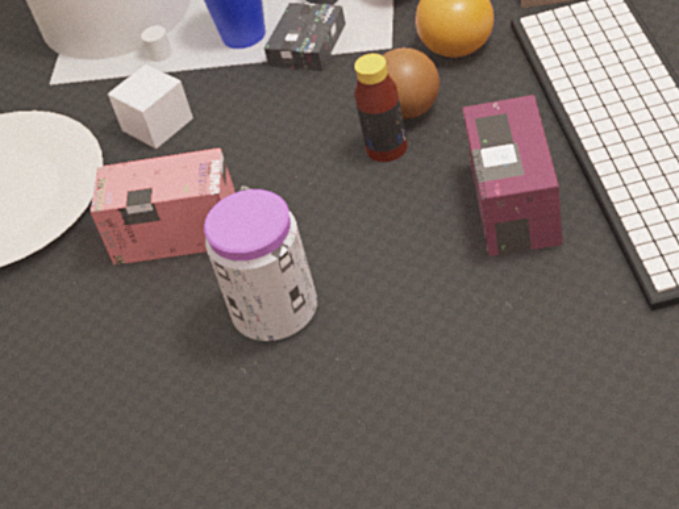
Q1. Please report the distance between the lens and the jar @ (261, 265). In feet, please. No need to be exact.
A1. 4 feet

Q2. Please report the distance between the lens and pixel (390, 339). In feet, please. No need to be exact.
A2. 4 feet

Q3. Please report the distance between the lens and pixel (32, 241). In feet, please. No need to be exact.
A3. 4 feet

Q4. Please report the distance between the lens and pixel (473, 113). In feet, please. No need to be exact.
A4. 4 feet

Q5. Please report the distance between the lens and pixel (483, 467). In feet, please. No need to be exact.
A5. 3 feet

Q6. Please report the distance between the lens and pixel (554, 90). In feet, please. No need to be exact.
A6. 4 feet

